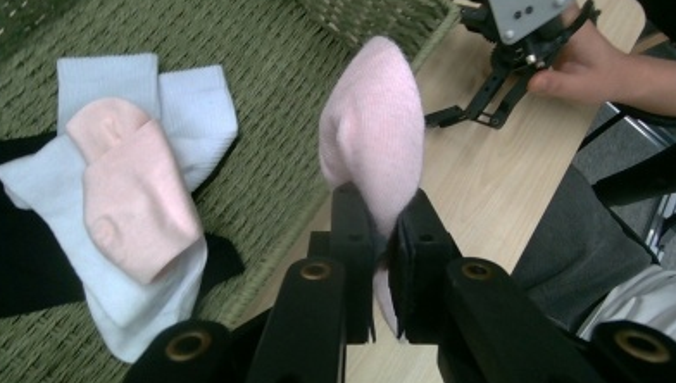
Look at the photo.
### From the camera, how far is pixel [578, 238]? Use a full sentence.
The distance from the camera to pixel [578, 238] is 45.0 cm.

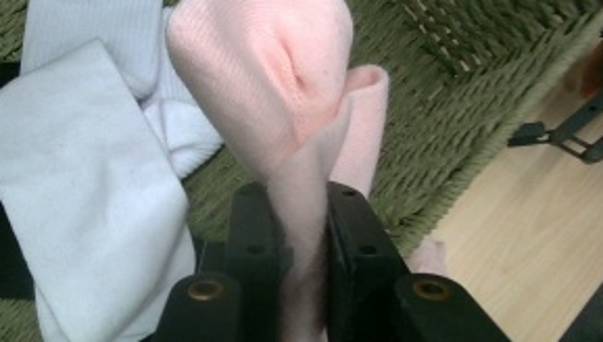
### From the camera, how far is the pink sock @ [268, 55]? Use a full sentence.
The distance from the camera to the pink sock @ [268, 55] is 9.2 cm.

